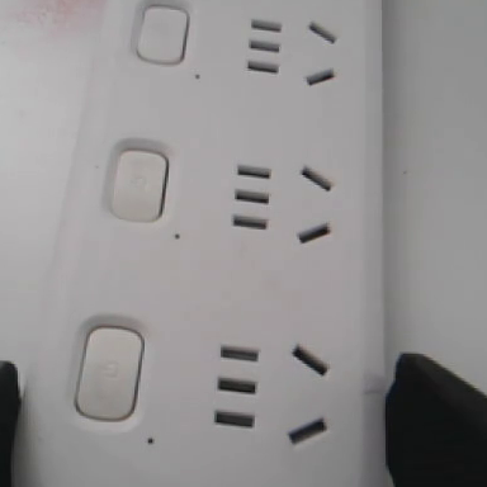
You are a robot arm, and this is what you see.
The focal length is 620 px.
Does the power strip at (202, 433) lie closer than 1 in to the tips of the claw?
Yes
